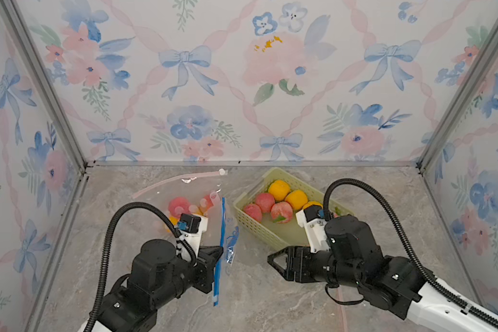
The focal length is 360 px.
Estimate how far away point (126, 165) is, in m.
1.22
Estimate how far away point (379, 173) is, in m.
1.21
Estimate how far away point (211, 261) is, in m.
0.66
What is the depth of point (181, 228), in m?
0.63
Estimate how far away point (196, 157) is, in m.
1.25
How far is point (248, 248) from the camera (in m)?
1.02
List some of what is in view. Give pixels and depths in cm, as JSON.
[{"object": "pink peach green leaf", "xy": [279, 210], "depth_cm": 102.9}, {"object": "pink peach", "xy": [265, 201], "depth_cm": 104.9}]
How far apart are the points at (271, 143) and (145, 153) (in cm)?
43.3
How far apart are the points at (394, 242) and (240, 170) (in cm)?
52.3
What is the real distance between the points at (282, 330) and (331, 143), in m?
0.64
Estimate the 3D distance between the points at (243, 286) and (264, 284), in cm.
5.5
